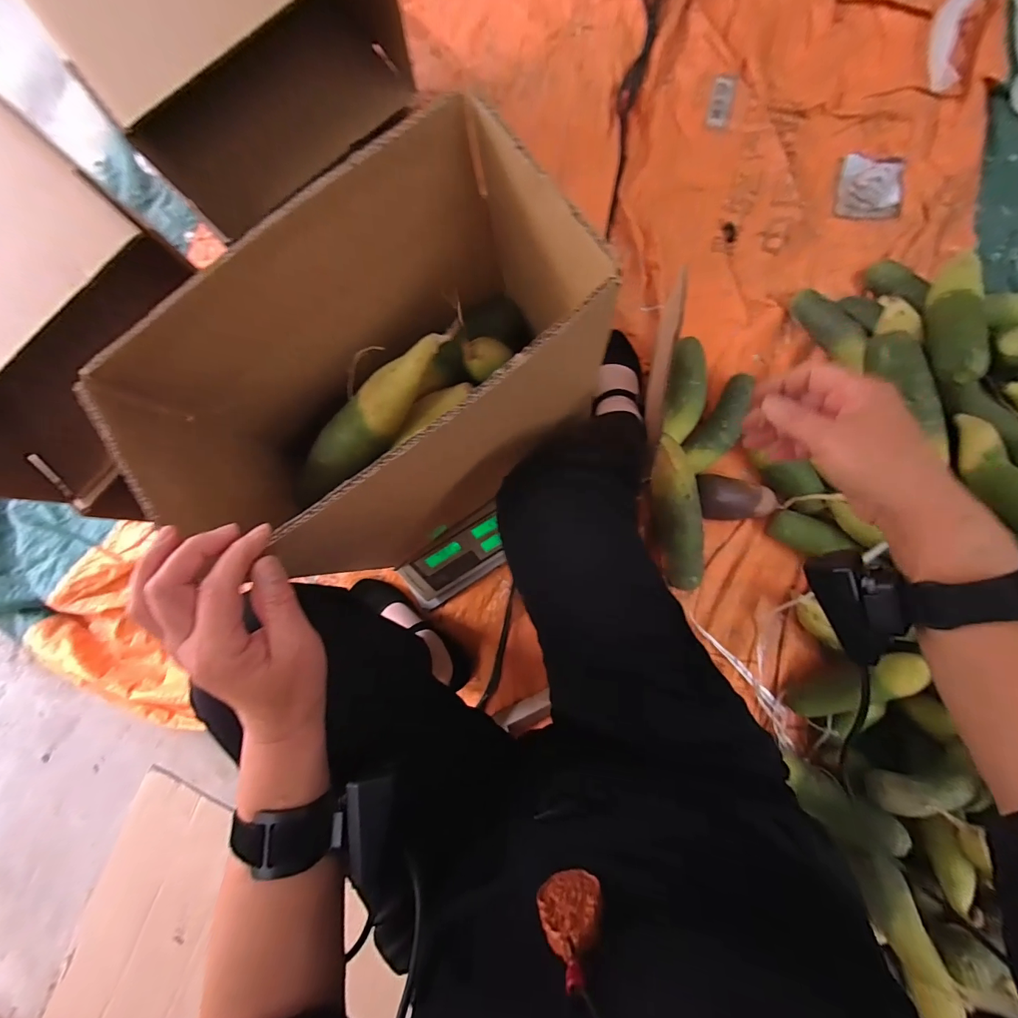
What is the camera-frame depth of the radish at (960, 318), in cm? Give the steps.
Opposite edges: (952, 259), (966, 384)
Actual span parallel to the image plane ≈ 17.6 cm
Span in the image = √((966 − 952)² + (384 − 259)²) = 126 px
Focal length ≈ 430 px
Distance from the camera = focal length × actual span ÷ span in the image = 430 × 17.6 ÷ 126 = 60.1 cm
